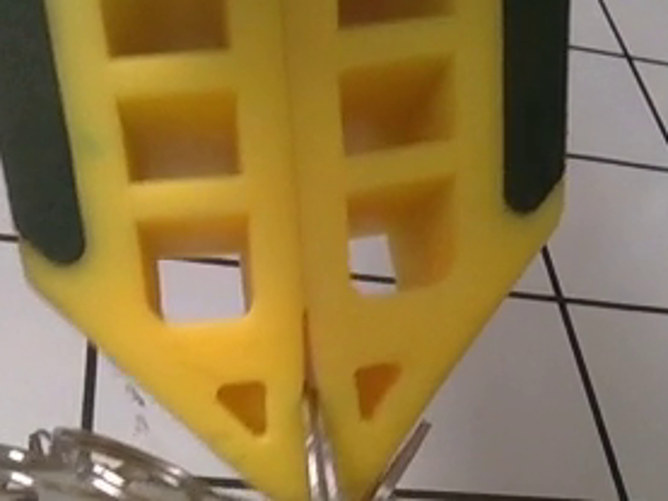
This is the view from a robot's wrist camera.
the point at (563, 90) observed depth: 3.5 inches.
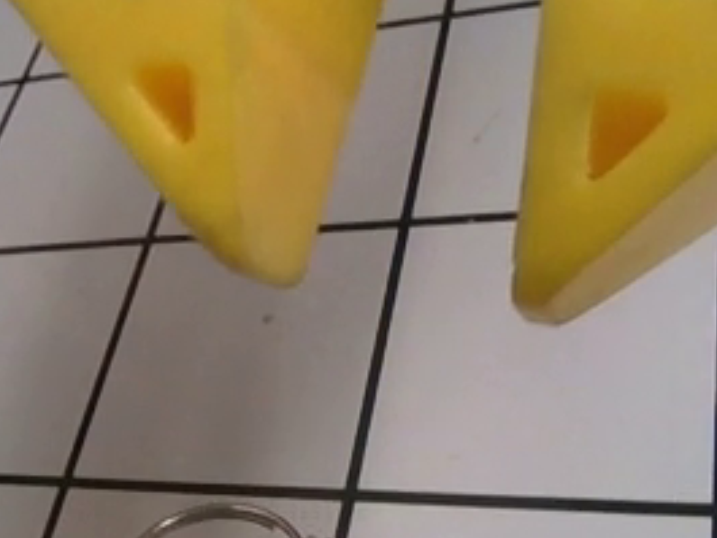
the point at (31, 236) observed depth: 16.6 inches.
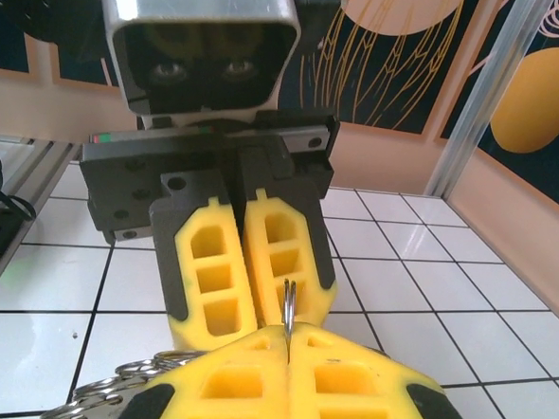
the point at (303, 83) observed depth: 25.8 inches.
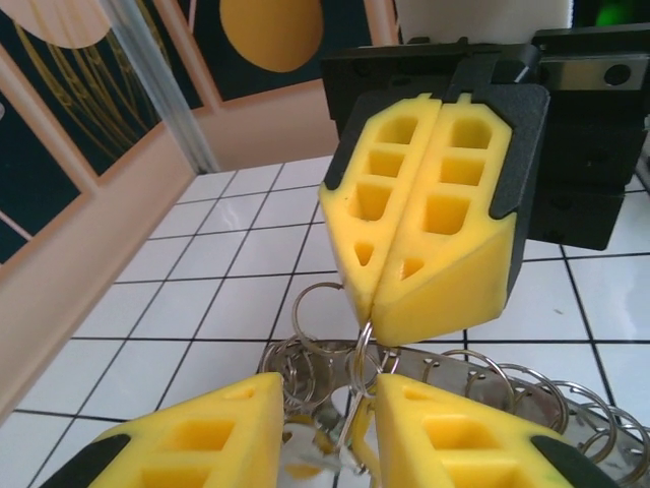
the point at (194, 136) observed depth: 32.6 inches.
